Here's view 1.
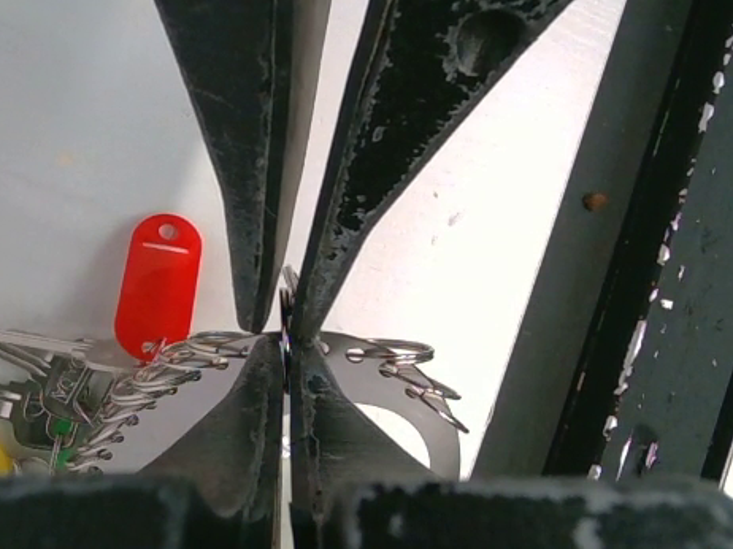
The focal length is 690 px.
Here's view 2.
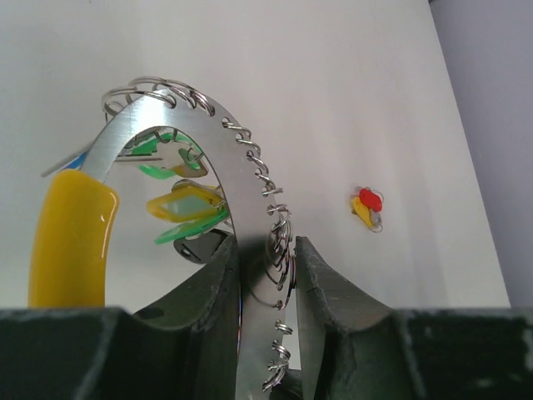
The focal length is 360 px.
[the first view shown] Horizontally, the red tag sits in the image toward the left.
